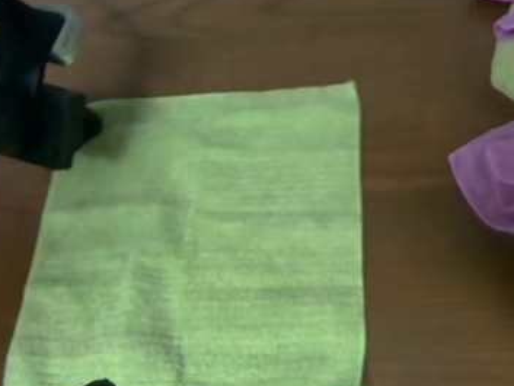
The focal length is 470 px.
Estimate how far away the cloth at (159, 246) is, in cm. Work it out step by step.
Real size: about 29.9 cm
Opposite edges: (37, 250), (360, 242)
Size in pixels = sqrt((360 - 37)^2 + (250 - 242)^2) = 323 px
Depth = focal length * real size / size in pixels = 470 * 29.9 / 323 = 43.5 cm
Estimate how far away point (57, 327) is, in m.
0.403
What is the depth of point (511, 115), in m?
0.432
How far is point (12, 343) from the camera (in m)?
0.403
